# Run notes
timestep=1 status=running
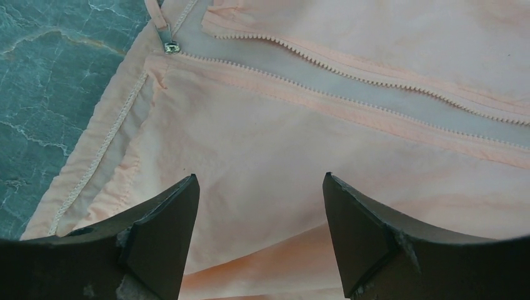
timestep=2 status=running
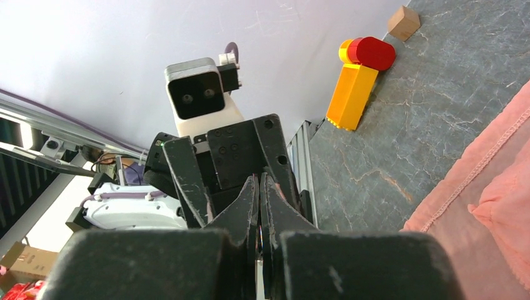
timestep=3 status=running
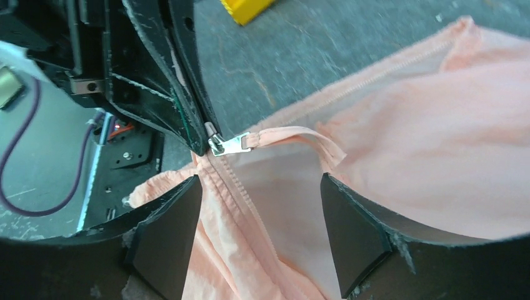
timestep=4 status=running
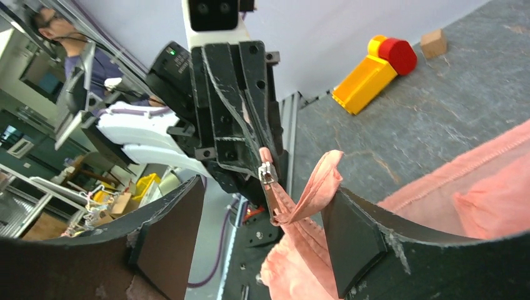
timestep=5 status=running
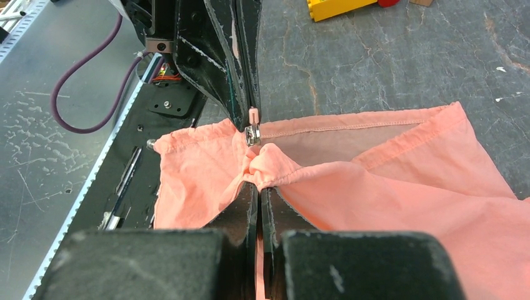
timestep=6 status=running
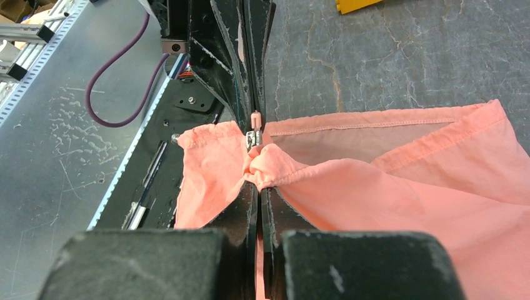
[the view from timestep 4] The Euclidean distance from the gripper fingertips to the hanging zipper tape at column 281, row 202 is 17 mm.
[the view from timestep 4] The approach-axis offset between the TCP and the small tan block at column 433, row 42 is 320 mm.
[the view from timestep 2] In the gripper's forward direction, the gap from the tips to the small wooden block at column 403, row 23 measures 290 mm.
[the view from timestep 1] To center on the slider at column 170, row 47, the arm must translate left.
